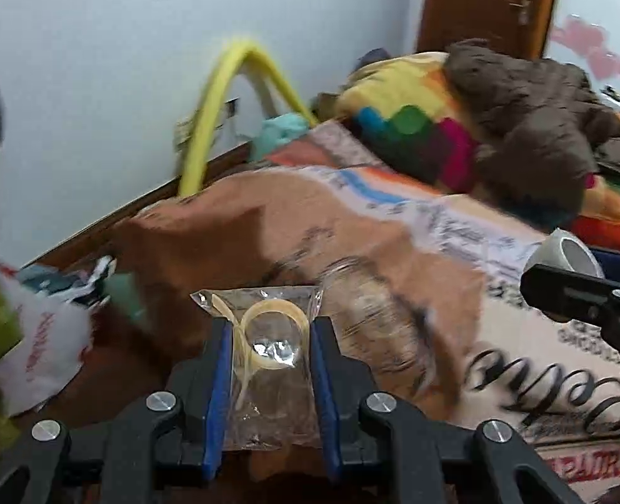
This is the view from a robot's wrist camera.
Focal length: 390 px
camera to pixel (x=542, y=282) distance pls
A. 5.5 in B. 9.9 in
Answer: A.
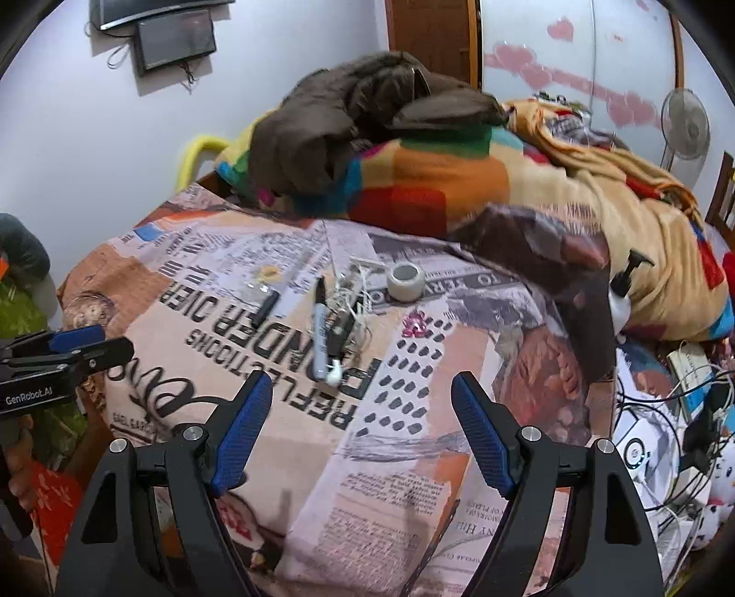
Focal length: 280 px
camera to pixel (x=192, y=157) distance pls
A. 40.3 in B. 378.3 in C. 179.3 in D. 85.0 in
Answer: A.
